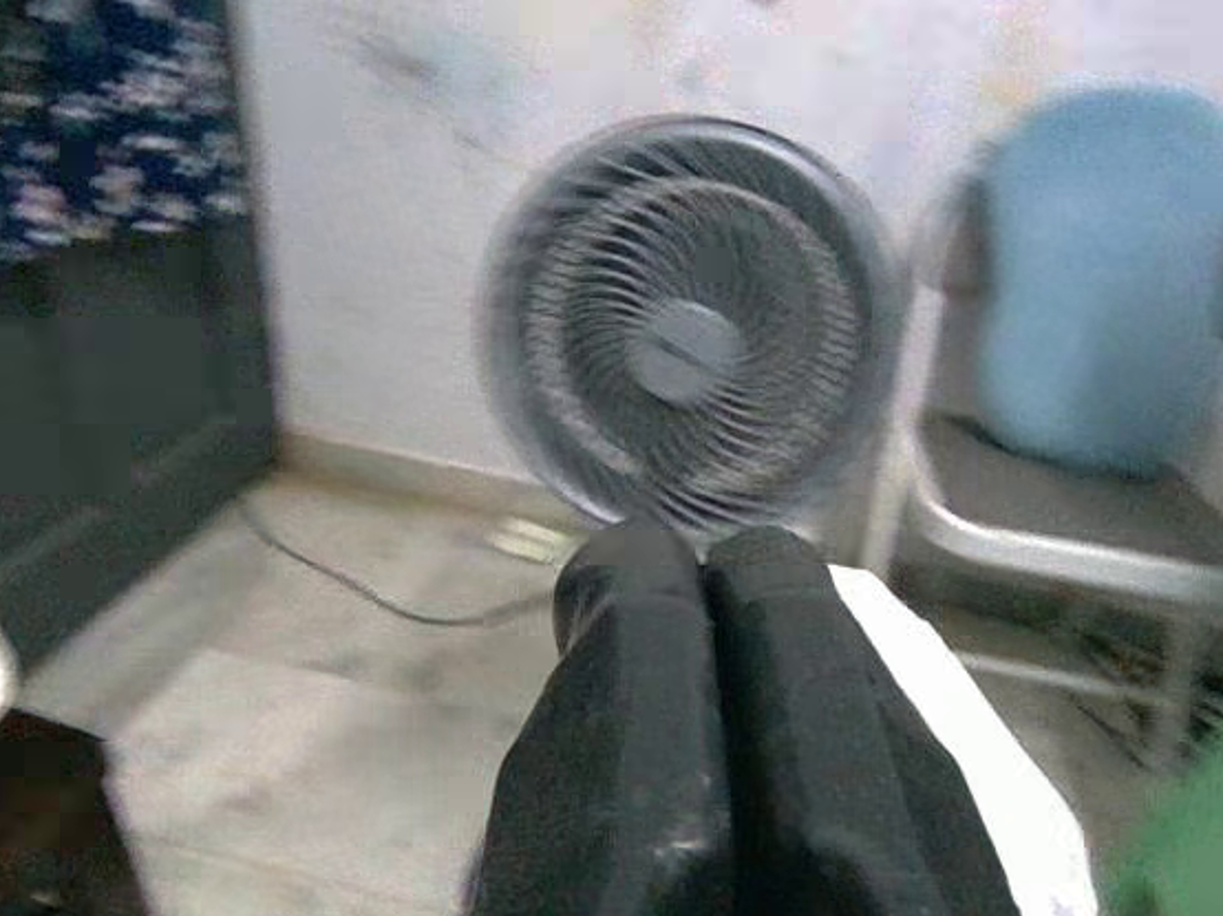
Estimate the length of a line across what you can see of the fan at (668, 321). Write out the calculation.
Real size ≈ 24.4 cm
Endpoints: (488, 292), (893, 357)
Size in pixels = √((893 - 488)² + (357 - 292)²) = 410 px
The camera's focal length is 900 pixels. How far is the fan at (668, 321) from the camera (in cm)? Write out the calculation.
Depth = focal length × real size / size in pixels = 900 × 24.4 / 410 = 53.6 cm
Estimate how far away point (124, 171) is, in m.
1.027
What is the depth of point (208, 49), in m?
1.048
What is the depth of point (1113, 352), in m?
1.033
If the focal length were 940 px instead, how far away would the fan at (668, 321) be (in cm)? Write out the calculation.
Depth = focal length × real size / size in pixels = 940 × 24.4 / 410 = 55.9 cm
